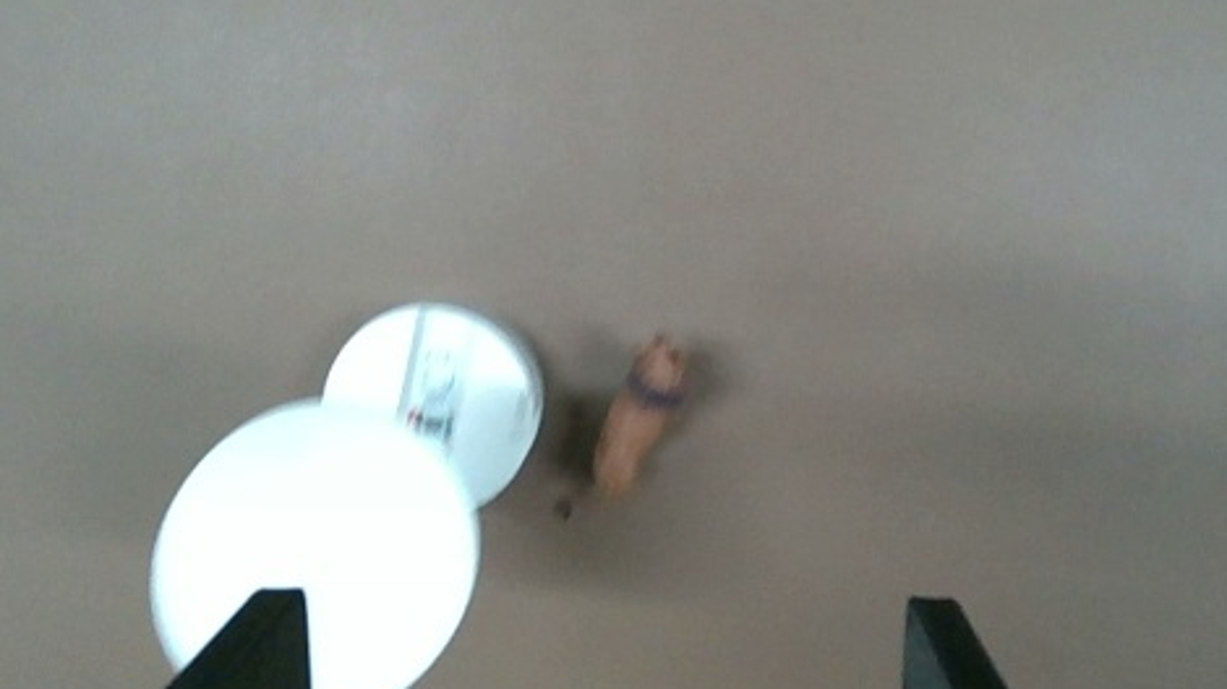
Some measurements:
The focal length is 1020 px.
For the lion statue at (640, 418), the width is 3.3 centimeters.
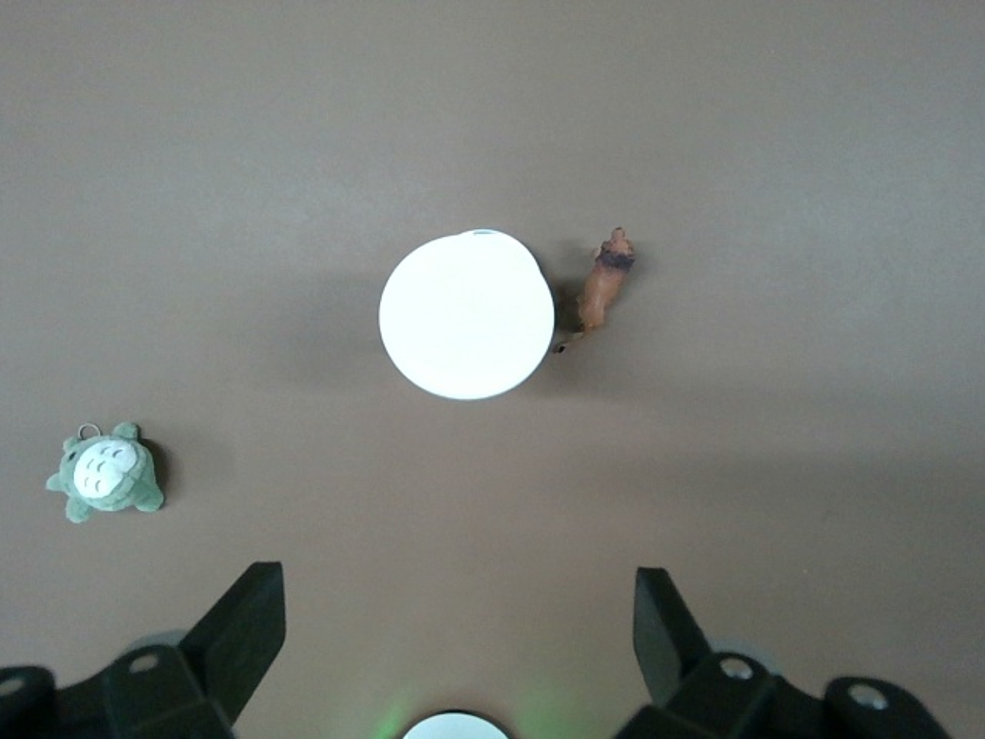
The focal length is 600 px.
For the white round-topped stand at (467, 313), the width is 11.5 centimeters.
